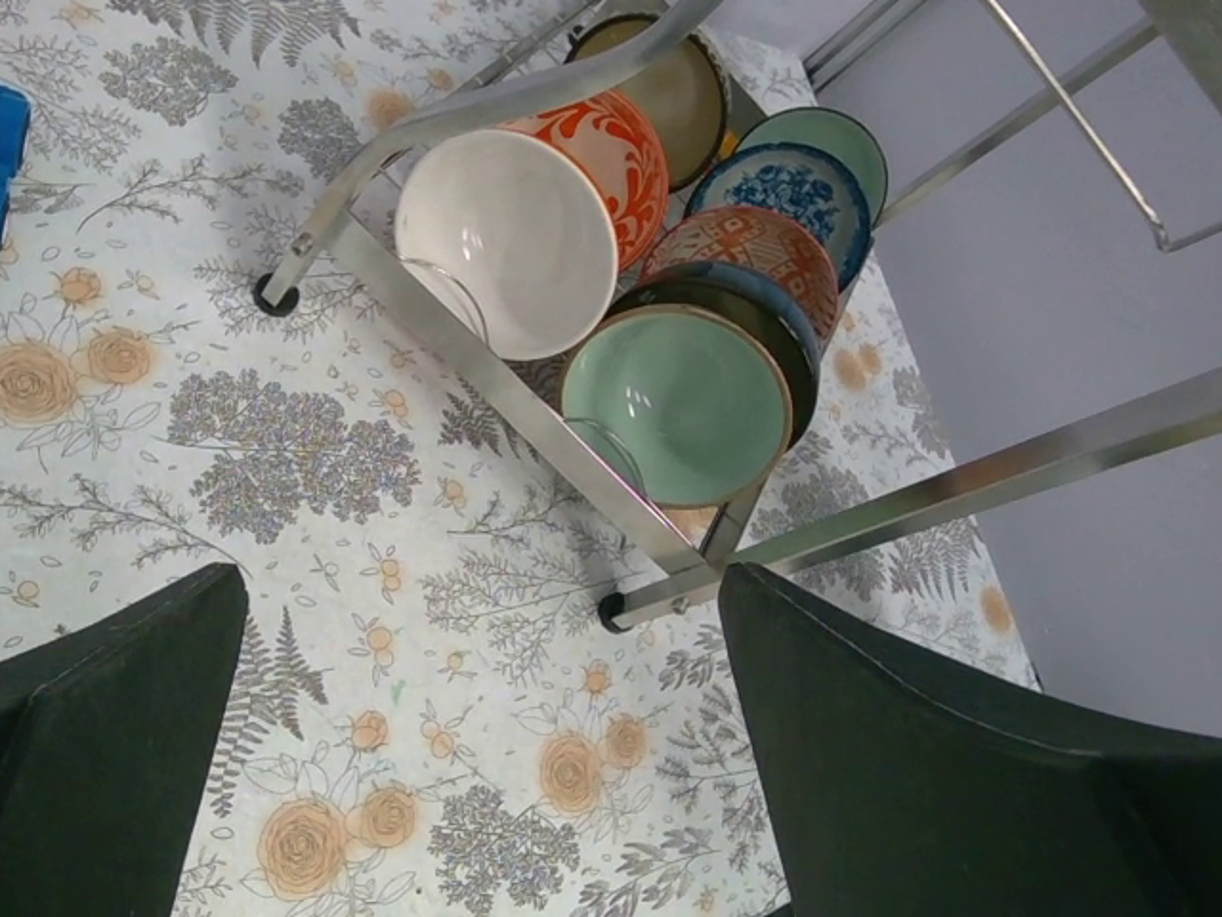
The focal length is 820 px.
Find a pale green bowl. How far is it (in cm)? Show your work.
Location: (671, 377)
Endpoints: (605, 322), (760, 478)
Apparent span = √((760 - 605)² + (478 - 322)²) = 220 px
Physical span ≈ 11.6 cm
Depth = focal length · physical span / apparent span = 820 · 11.6 / 220 = 43.2 cm
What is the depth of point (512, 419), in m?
0.428
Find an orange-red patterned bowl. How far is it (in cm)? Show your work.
Location: (749, 237)
Endpoints: (672, 229), (837, 294)
Apparent span = √((837 - 672)² + (294 - 229)²) = 177 px
Physical span ≈ 10.1 cm
Depth = focal length · physical span / apparent span = 820 · 10.1 / 177 = 46.8 cm
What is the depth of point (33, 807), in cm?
8.0
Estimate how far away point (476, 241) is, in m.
0.435
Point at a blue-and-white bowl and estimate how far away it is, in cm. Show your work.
Location: (789, 180)
Endpoints: (717, 164), (869, 238)
Apparent span = √((869 - 717)² + (238 - 164)²) = 169 px
Physical span ≈ 10.8 cm
Depth = focal length · physical span / apparent span = 820 · 10.8 / 169 = 52.4 cm
